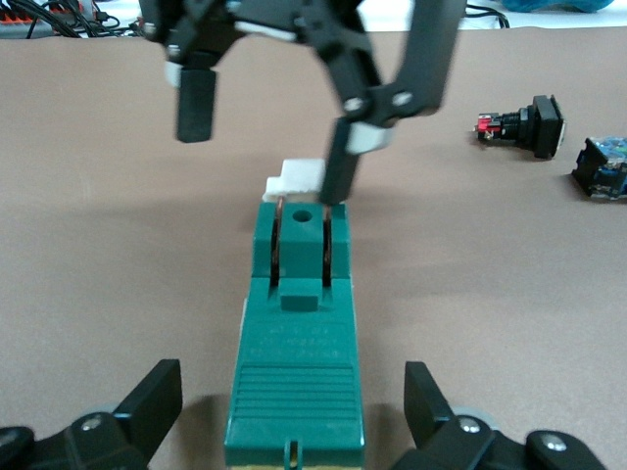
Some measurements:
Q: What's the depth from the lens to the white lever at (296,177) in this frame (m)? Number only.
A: 0.195
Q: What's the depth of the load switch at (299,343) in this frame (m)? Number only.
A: 0.141
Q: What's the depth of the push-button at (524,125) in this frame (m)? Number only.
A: 0.307
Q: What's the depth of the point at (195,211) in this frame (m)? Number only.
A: 0.254
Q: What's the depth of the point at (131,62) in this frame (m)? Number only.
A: 0.509
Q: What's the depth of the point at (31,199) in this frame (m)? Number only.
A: 0.266
